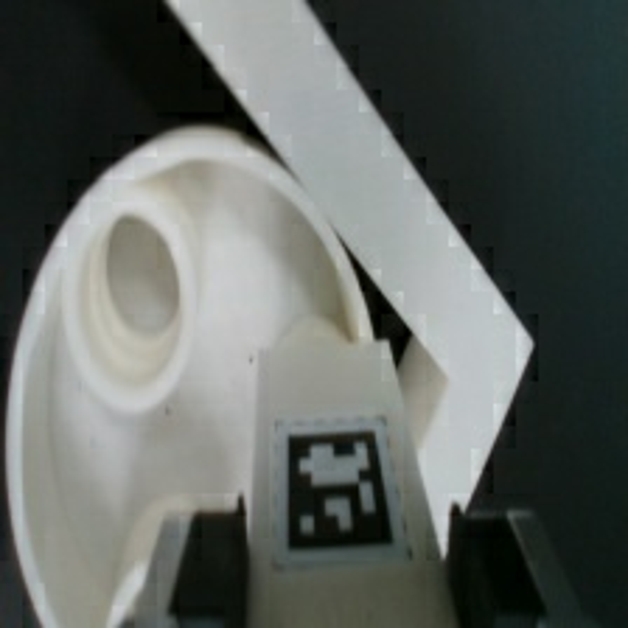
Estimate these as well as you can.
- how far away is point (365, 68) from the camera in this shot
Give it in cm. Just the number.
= 14.5
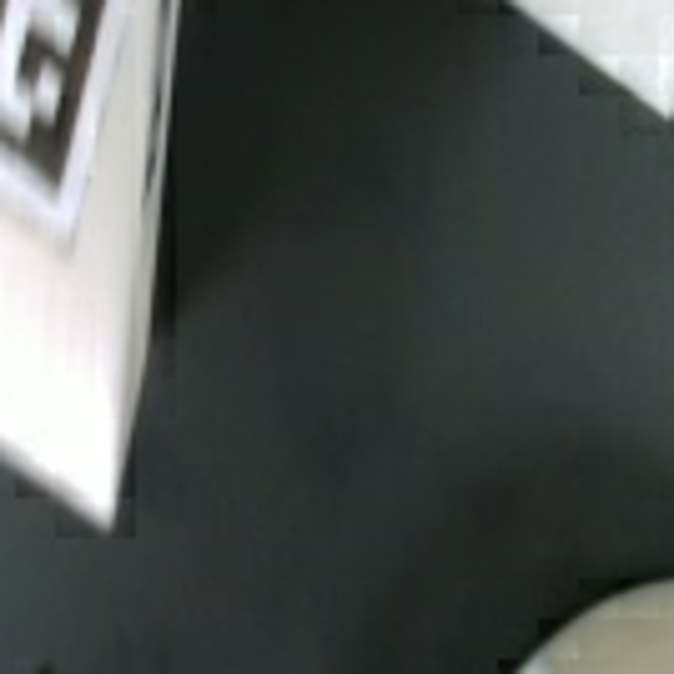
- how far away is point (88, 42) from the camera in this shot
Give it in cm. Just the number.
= 9.6
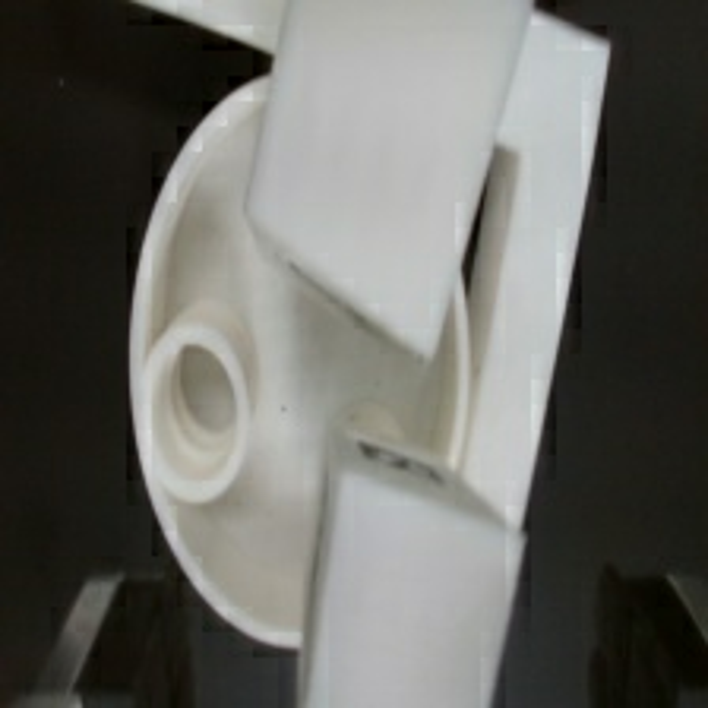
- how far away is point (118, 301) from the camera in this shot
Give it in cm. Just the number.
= 17.8
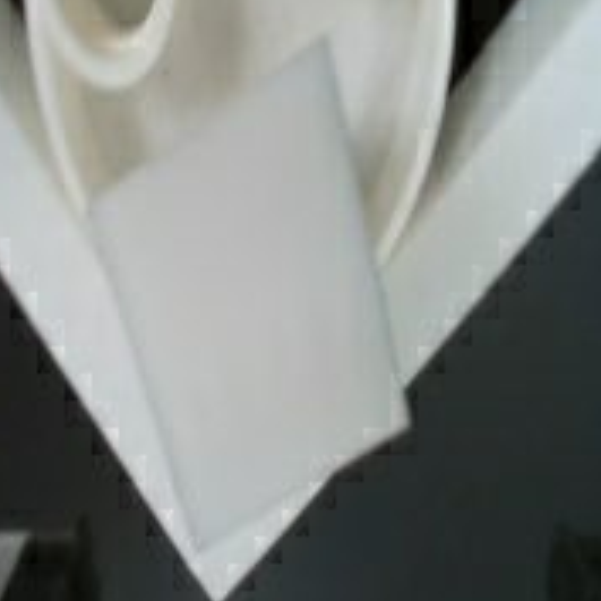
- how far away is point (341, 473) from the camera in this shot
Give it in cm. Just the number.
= 19.0
